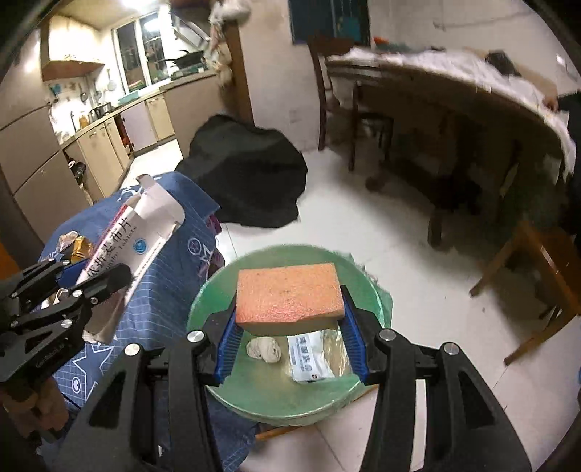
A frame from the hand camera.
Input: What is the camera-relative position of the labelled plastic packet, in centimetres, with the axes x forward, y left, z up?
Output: (30.6, -2.4, -17.5)
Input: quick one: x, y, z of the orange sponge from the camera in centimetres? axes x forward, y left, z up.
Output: (9.7, 0.2, -2.4)
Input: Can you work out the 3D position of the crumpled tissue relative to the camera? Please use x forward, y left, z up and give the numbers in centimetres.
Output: (34.1, 4.8, -18.3)
